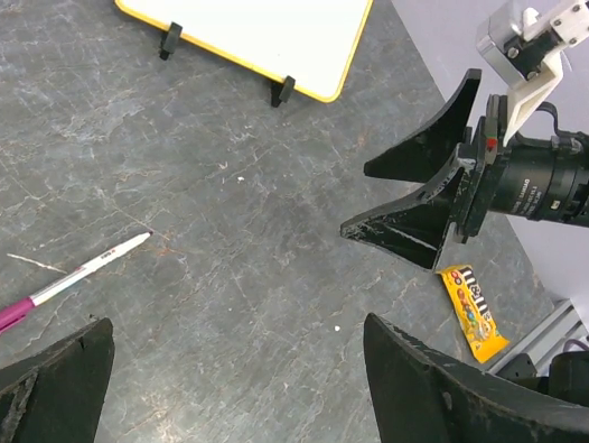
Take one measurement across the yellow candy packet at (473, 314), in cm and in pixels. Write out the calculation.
Physical size ≈ 13.5 cm
Endpoints: (450, 267), (494, 355)
Size in the image = √((494 - 450)² + (355 - 267)²) = 98 px
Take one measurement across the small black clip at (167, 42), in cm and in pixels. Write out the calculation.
Physical size ≈ 4.0 cm
Endpoints: (162, 59), (175, 24)
Size in the image = √((175 - 162)² + (59 - 24)²) = 37 px
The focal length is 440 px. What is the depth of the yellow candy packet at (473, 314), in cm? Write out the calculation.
Distance = focal length · physical size / size in the image = 440 · 13.5 / 98 = 60.6 cm
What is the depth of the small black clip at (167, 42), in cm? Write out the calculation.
Distance = focal length · physical size / size in the image = 440 · 4.0 / 37 = 47.6 cm
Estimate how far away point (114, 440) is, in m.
0.36
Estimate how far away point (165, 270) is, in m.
0.42
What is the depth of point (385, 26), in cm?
76.7
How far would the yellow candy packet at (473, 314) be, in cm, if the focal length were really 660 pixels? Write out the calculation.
Distance = focal length · physical size / size in the image = 660 · 13.5 / 98 = 90.9 cm
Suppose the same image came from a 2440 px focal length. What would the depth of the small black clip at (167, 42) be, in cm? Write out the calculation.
Distance = focal length · physical size / size in the image = 2440 · 4.0 / 37 = 263.8 cm
